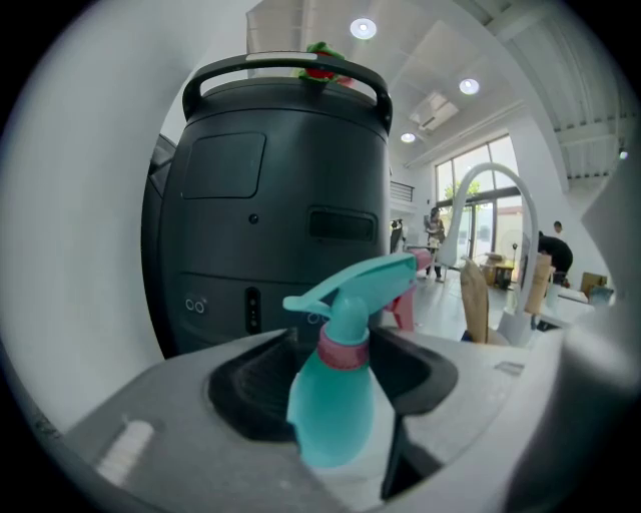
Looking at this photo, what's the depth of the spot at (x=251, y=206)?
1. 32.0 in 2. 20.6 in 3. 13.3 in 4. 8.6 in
4
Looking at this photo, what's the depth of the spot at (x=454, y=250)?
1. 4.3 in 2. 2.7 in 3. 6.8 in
3
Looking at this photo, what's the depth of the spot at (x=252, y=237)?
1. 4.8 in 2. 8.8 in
2
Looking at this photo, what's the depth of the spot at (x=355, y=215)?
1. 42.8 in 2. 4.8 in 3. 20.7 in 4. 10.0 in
4
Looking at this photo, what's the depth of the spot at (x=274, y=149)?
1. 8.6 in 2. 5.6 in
1
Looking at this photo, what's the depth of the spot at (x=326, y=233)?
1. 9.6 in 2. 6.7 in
1
